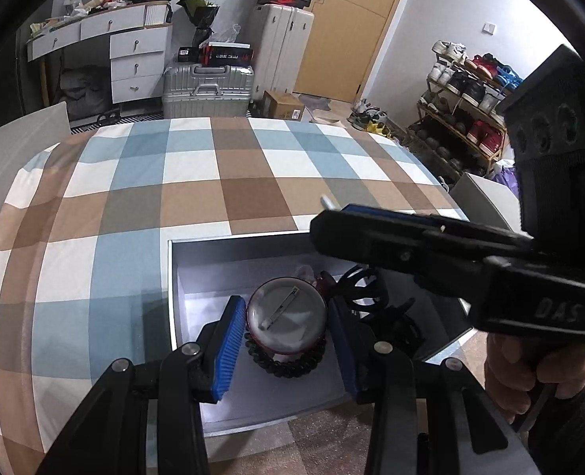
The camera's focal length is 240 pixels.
Which has more distance from the camera: the tray at <247, 258> or the silver suitcase at <208, 91>? Reply in plain English.
Comparing how far the silver suitcase at <208, 91> and the tray at <247, 258> are from the camera, the farther is the silver suitcase.

How far back from the lens is point <245, 158>? Reply in plain English.
Relative to the camera, point <245, 158> sits at a depth of 0.292 meters.

Tell me how far into the scene point <313, 322> sits, measured from the camera. Reply in plain English.
The camera sees point <313, 322> at a depth of 0.117 meters.

Depth to point <120, 78>, please. Reply in plain English.
The camera sees point <120, 78> at a depth of 0.916 meters.

For the log: distance between the silver suitcase at <208, 91> and point <322, 333>? Reply in plain English.
The distance of the silver suitcase at <208, 91> from point <322, 333> is about 1.293 meters.

Find the depth of point <212, 342>. Reply in plain English.
Point <212, 342> lies at roughly 0.080 meters from the camera.

Not the pixel distance, the real one: how far is the tray at <247, 258> from point <120, 78>? Reply in plain English.
Measured in 3D, the distance from the tray at <247, 258> to point <120, 78> is 1.558 meters.

I'd like the distance from the camera to point <162, 242>. Reply in plain English.
The image puts point <162, 242> at a depth of 0.186 meters.

